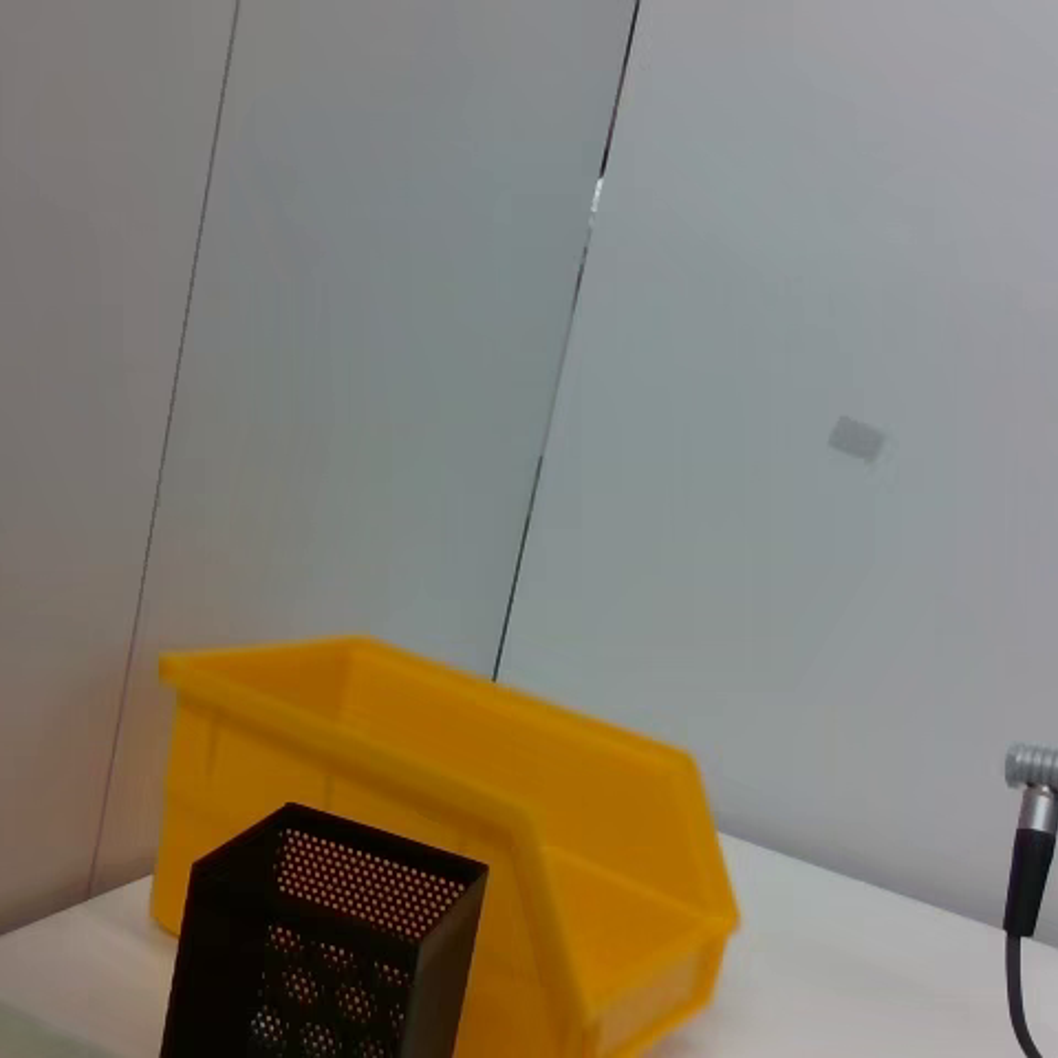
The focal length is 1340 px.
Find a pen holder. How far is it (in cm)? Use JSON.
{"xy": [316, 948], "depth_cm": 36.8}
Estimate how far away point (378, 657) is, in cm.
65.7
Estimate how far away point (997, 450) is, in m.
0.814
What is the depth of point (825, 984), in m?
0.658
